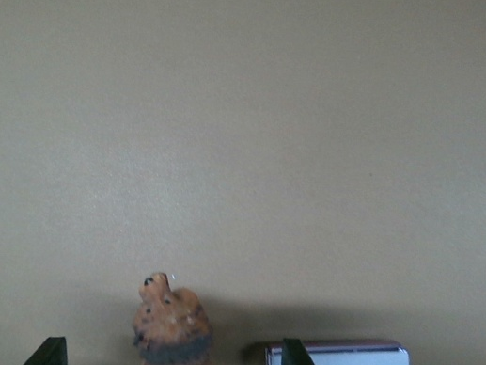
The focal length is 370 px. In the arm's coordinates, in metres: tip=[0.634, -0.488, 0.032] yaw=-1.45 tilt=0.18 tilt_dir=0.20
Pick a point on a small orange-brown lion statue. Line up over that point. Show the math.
Small orange-brown lion statue: at (170, 356)
Spot straight below the gripper: (175, 346)
Gap right in the image ≈ 0.000 m
Gap up in the image ≈ 0.004 m
Image right, in the arm's axes = (cos(yaw), sin(yaw)) = (cos(-1.45), sin(-1.45)) = (0.121, -0.993)
Image up, in the arm's axes = (-sin(yaw), cos(yaw)) = (0.993, 0.121)
Move = gap right × image right + gap up × image up = 0.000 × (0.121, -0.993) + 0.004 × (0.993, 0.121) = (0.004, 0.000) m
Target = tip + move = (0.634, -0.488) + (0.004, 0.000) = (0.638, -0.488) m
Length of the move = √(0.004² + 0.000²) = 0.004 m
Lined up already (within 0.02 m)? 0.004 < 0.02, so yes
